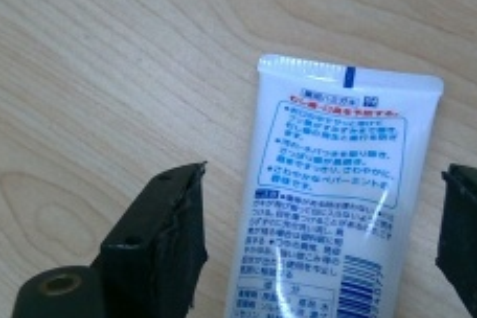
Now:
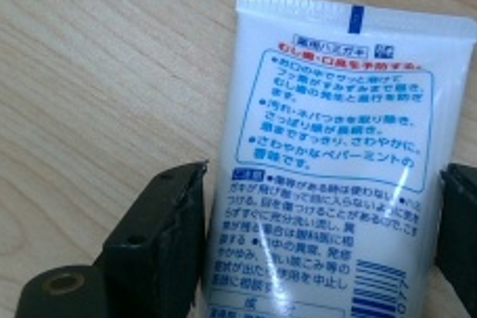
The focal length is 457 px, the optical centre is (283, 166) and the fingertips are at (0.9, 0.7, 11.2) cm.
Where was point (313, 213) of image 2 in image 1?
[313, 222]
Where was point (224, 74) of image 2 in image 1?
[249, 118]
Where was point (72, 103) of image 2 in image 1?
[132, 140]
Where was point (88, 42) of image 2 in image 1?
[145, 94]
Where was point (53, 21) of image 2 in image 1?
[119, 78]
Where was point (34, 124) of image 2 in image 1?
[104, 156]
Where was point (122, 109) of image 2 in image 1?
[170, 145]
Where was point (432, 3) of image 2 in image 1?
[409, 63]
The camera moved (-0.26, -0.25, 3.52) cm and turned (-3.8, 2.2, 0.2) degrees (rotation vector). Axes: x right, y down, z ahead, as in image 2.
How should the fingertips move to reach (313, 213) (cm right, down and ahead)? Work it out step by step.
In image 1: (313, 222)
Lens distortion: small
Without the rotation = (313, 222) rotated by (3.8, -2.2, -0.2) degrees = (295, 191)
Shift in y = 191 − 213 = -22 px
Pixels from centre = 191 − 166 = 25 px
Depth = (focal length × move down − pixels from centre × move ahead) / shift = (457 × (-0.25) − 25 × 3.52) / (-22) = (-114.25 − 88) / (-22) = -202.25 / (-22) = 9.2 cm
Right of the camera = (x − centre x) × depth / focal length = (313 − 283) × 9.2 / 457 = 0.6 cm
Down from the camera = (y − centre y) × depth / focal length = (213 − 166) × 9.2 / 457 = 0.9 cm
From the fingertips = (right, down, depth) − fingertips = (0.6, 0.9, 9.2) − (0.9, 0.7, 11.2) = (-0.3, 0.2, -2.0) cm
Is that point where the fingertips would close? yes
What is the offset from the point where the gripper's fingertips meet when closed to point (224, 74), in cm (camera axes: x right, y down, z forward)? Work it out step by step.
In image 1: (249, 118)
Lens distortion: small
Without the rotation = (249, 118) rotated by (3.8, -2.2, -0.2) degrees = (231, 87)
Shift in y = 87 − 74 = 13 px
Pixels from centre = 87 − 166 = -79 px
Depth = (focal length × move down − pixels from centre × move ahead) / shift = (457 × (-0.25) − (-79) × 3.52) / 13 = (-114.25 − (-278.08)) / 13 = 163.83 / 13 = 12.6 cm
Right of the camera = (x − centre x) × depth / focal length = (224 − 283) × 12.6 / 457 = -1.6 cm
Down from the camera = (y − centre y) × depth / focal length = (74 − 166) × 12.6 / 457 = -2.5 cm
From the fingertips = (right, down, depth) − fingertips = (-1.6, -2.5, 12.6) − (0.9, 0.7, 11.2) = (-2.5, -3.2, 1.4) cm
Is that point where the fingertips would close? no
